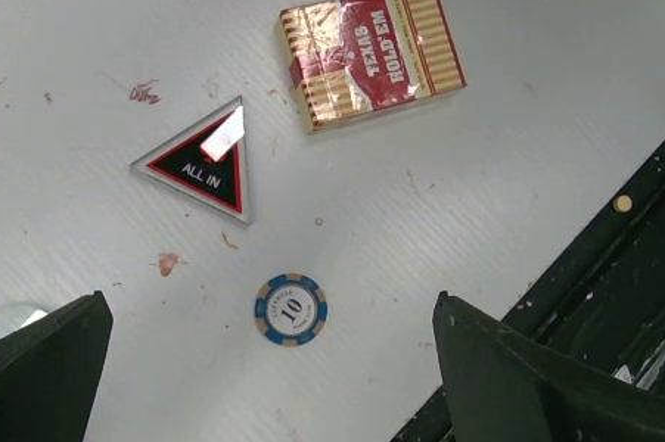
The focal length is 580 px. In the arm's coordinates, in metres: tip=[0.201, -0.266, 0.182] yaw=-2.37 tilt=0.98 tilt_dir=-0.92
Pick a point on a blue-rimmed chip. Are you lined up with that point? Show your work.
Blue-rimmed chip: at (292, 301)
Where the gripper would land if lowered straight down: (227, 301)
Offset right in the image ≈ 0.036 m
Offset up in the image ≈ 0.000 m
Image right, in the arm's axes = (cos(yaw), sin(yaw)) = (cos(-2.37), sin(-2.37)) = (-0.717, -0.697)
Image up, in the arm's axes = (-sin(yaw), cos(yaw)) = (0.697, -0.717)
Move = offset right × image right + offset up × image up = 0.036 × (-0.717, -0.697) + 0.000 × (0.697, -0.717) = (-0.026, -0.025) m
Goal = tip + move = (0.201, -0.266) + (-0.026, -0.025) = (0.175, -0.291) m
Distance to move = √((-0.026)² + (-0.025)²) = 0.036 m
Lined up (within 0.02 m)? 0.036 ≥ 0.02, so no
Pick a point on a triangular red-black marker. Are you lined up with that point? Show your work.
Triangular red-black marker: at (204, 161)
Where the gripper would land if lowered straight down: (227, 301)
Offset right in the image ≈ -0.013 m
Offset up in the image ≈ 0.074 m
Image right, in the arm's axes = (cos(yaw), sin(yaw)) = (cos(-2.37), sin(-2.37)) = (-0.717, -0.697)
Image up, in the arm's axes = (-sin(yaw), cos(yaw)) = (0.697, -0.717)
Move = offset right × image right + offset up × image up = -0.013 × (-0.717, -0.697) + 0.074 × (0.697, -0.717) = (0.061, -0.044) m
Goal = tip + move = (0.201, -0.266) + (0.061, -0.044) = (0.262, -0.310) m
Distance to move = √(0.061² + (-0.044)²) = 0.075 m
Lined up (within 0.02 m)? 0.075 ≥ 0.02, so no
